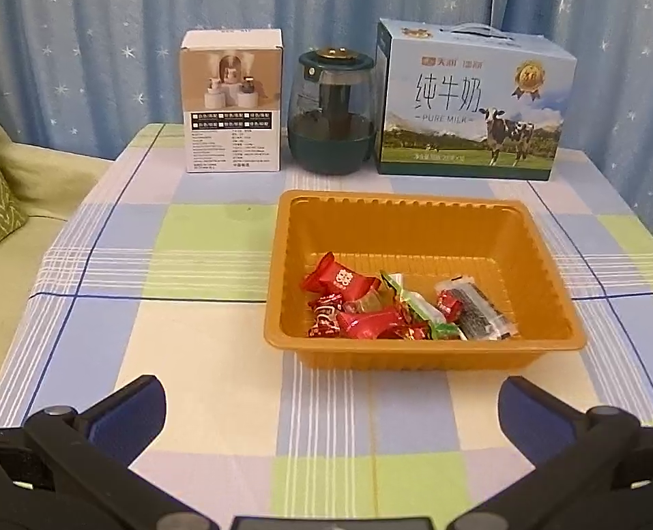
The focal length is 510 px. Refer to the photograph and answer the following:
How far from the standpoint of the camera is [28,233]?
112.6 centimetres

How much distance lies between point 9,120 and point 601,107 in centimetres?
152.4

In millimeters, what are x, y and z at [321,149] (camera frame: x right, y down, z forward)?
(-8, -159, 692)

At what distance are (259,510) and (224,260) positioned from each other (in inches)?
11.64

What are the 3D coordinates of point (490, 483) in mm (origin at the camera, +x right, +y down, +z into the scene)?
(130, 174, 364)

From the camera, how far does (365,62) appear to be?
65.4 cm

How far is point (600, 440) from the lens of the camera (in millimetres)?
79

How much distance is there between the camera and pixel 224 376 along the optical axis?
441 millimetres

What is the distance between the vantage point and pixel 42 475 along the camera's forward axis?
8.1cm

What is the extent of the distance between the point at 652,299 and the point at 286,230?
45.0 centimetres

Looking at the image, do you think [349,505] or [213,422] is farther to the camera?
[213,422]

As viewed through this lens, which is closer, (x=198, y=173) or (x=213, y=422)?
(x=213, y=422)

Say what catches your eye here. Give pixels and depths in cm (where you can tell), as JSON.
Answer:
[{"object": "clear-black packet", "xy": [475, 310]}, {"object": "orange plastic tray", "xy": [414, 224], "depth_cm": 55.6}, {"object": "blue milk carton box", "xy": [472, 112], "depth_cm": 67.9}, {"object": "dark green glass jar", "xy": [332, 115]}, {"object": "white product box", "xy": [233, 112], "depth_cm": 66.4}]

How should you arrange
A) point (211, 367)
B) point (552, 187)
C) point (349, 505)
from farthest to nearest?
point (552, 187), point (211, 367), point (349, 505)

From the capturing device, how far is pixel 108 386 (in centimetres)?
42.0

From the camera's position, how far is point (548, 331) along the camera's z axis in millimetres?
444

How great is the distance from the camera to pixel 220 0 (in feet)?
3.00

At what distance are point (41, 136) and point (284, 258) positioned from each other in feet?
3.83
